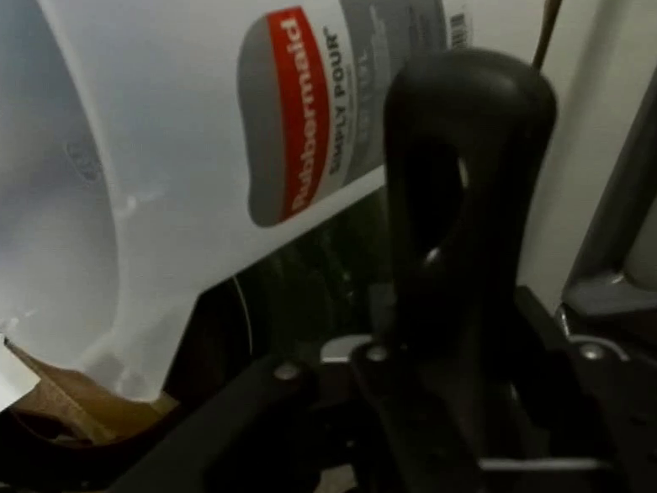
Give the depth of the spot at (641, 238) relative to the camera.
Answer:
266 mm
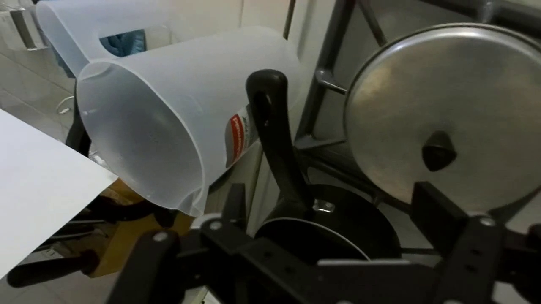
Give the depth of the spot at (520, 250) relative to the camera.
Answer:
110 mm
